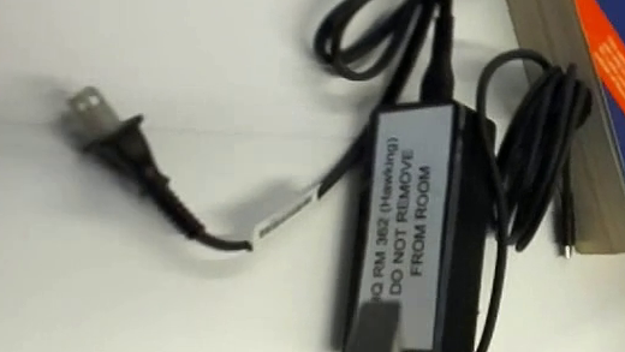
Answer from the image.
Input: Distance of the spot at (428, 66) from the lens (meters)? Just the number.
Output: 0.387
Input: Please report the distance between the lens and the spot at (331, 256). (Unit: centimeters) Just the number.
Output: 38.1
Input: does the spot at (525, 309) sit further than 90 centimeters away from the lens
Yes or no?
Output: no
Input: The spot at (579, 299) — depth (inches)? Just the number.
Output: 17.3
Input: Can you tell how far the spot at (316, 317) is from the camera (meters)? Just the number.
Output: 0.374
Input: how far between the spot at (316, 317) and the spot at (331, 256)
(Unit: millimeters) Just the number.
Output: 27
